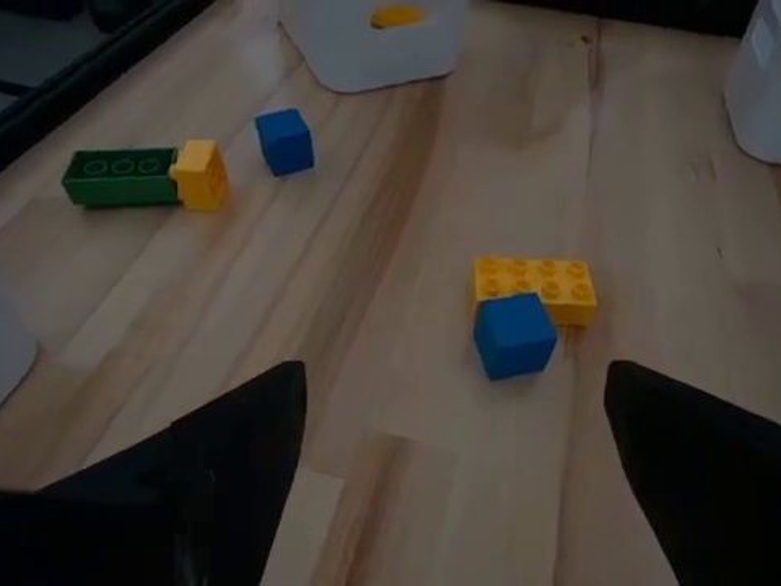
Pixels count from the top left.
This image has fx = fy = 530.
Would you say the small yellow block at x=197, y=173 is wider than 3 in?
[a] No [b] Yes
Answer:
[a] No
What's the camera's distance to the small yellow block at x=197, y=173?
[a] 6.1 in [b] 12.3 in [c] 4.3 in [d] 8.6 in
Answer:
[b] 12.3 in
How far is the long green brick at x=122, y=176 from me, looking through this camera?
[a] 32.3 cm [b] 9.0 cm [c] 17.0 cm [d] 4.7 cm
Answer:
[a] 32.3 cm
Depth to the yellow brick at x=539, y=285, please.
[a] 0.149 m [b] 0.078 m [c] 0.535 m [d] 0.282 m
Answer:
[d] 0.282 m
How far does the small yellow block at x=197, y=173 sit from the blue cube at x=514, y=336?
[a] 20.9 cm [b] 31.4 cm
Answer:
[a] 20.9 cm
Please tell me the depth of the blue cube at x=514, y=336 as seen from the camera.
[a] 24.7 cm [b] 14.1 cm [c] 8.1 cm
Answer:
[a] 24.7 cm
